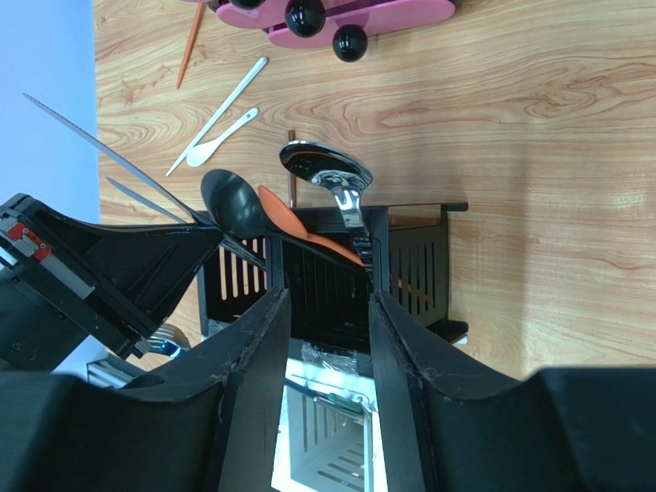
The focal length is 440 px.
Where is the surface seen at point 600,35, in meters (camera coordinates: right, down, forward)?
(0.185, -0.143, 0.294)

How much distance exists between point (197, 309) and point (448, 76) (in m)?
0.432

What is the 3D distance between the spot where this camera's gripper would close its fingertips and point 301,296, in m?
0.178

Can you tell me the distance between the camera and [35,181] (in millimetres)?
731

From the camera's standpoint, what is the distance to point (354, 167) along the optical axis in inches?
8.29

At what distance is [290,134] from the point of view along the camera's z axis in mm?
468

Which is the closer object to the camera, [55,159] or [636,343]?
[636,343]

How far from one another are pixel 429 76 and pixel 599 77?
0.418 feet

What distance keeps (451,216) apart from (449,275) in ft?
0.165

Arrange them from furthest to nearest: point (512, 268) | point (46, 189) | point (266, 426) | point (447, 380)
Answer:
point (46, 189) > point (512, 268) > point (266, 426) > point (447, 380)

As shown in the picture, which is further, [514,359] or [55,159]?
[55,159]

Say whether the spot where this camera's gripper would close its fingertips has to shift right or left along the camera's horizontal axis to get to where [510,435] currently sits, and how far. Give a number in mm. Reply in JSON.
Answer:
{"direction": "right", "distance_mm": 16}

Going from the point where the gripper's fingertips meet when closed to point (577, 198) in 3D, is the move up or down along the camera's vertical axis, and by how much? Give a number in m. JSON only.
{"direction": "up", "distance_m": 0.050}

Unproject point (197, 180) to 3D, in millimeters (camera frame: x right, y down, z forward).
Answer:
(-170, -85, 575)

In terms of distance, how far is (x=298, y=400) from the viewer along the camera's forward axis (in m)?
0.329

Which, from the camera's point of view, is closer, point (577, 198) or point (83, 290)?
point (83, 290)

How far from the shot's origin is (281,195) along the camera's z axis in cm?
48.8

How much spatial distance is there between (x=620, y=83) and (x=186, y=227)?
0.996ft

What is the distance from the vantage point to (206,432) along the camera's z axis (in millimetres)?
54

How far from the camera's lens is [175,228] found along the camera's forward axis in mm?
285

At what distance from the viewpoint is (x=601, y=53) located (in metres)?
0.294

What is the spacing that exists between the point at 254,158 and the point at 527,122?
0.972 feet

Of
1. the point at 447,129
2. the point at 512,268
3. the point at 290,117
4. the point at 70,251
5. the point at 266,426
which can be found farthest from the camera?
the point at 290,117

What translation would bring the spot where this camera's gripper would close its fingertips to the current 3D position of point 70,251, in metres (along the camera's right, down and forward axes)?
(-0.131, -0.014, 0.074)

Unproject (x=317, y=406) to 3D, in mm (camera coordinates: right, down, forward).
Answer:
(-8, 127, 349)

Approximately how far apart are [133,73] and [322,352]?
22.07 inches

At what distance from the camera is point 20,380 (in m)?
0.034
